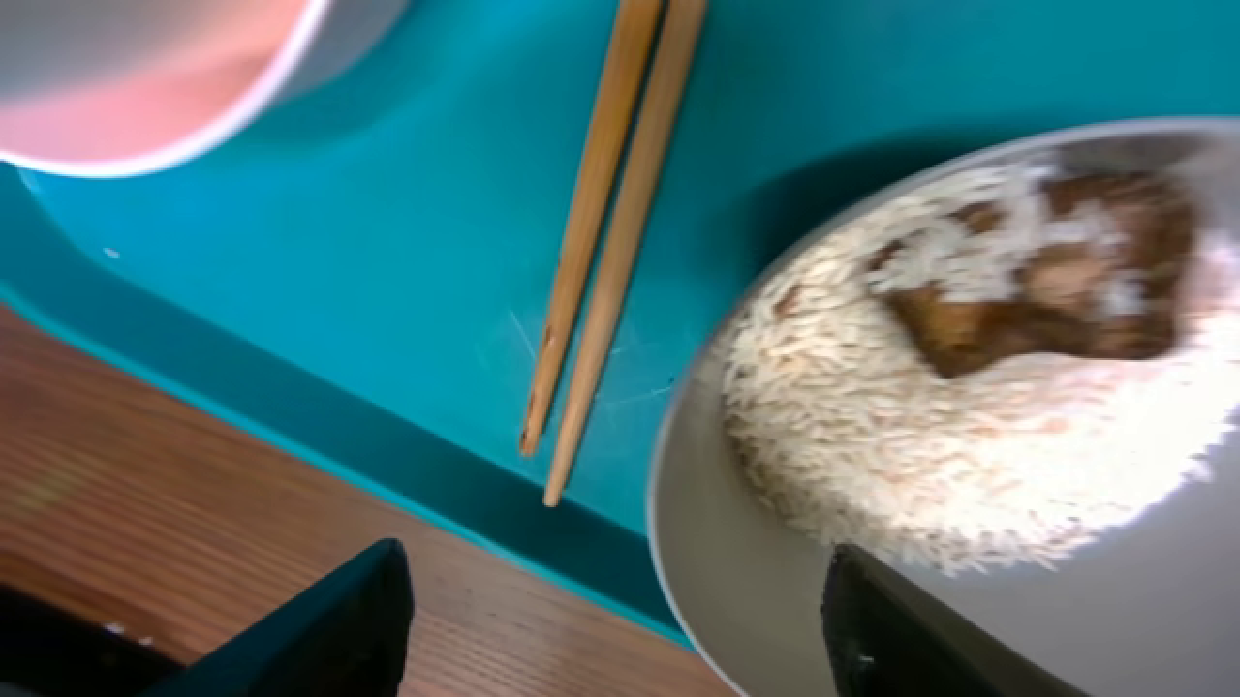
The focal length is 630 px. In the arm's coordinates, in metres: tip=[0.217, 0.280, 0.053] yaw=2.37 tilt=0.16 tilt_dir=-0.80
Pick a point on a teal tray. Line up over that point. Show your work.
Teal tray: at (303, 277)
Going straight down, the gripper lands at: (654, 392)
Gap right in the picture ~ -0.086 m
Gap up in the picture ~ 0.024 m
Picture right, in the arm's axes = (cos(yaw), sin(yaw)) = (cos(2.37), sin(2.37)) = (-0.717, 0.697)
Picture up, in the arm's axes = (-sin(yaw), cos(yaw)) = (-0.697, -0.717)
Move = gap right * picture right + gap up * picture up = -0.086 * (-0.717, 0.697) + 0.024 * (-0.697, -0.717) = (0.045, -0.077) m
New position = tip + move = (0.217, 0.280) + (0.045, -0.077) = (0.262, 0.203) m
Length of the move = sqrt(0.045**2 + (-0.077)**2) = 0.089 m
Lined up before the move (within 0.02 m)? 0.089 >= 0.02, so no
